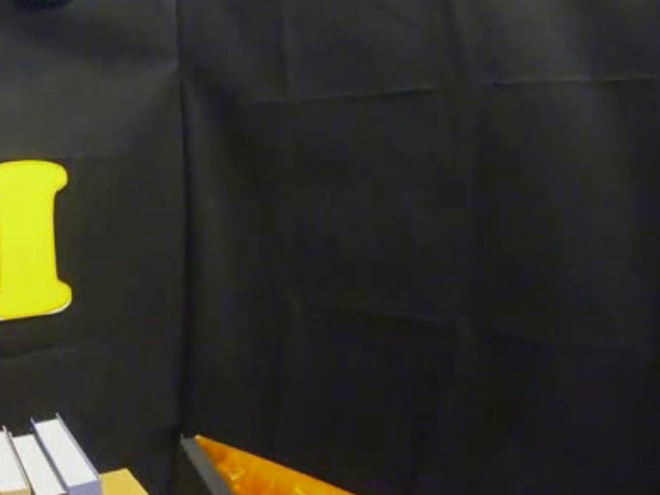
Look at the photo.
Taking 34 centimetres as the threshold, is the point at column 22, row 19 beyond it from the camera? Yes.
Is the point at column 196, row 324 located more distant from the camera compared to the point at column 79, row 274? Yes.
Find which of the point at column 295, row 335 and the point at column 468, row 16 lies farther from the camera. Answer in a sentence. The point at column 295, row 335, it's more distant.
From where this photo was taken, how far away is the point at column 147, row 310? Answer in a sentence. It's about 102.6 centimetres away.
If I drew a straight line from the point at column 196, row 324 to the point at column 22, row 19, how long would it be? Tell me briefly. Estimated: 75.3 centimetres.
